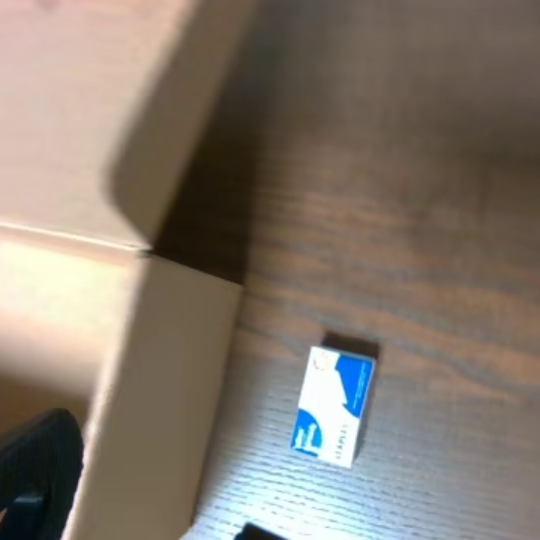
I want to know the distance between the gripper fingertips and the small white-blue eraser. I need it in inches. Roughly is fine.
6 inches
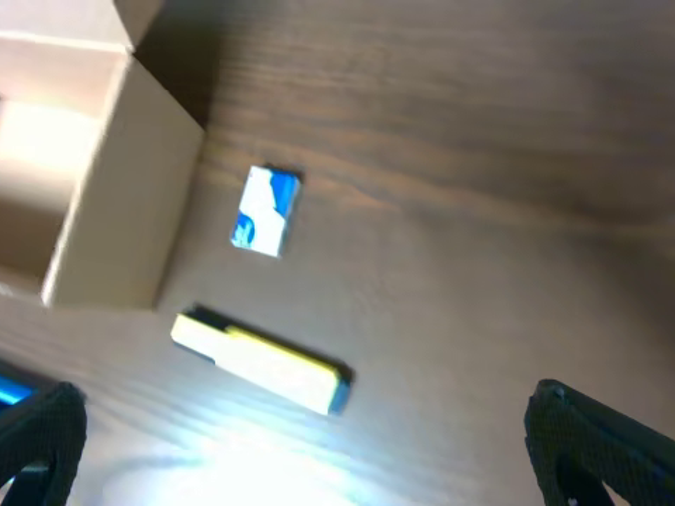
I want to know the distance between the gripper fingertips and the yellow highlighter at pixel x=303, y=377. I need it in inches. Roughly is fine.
7 inches
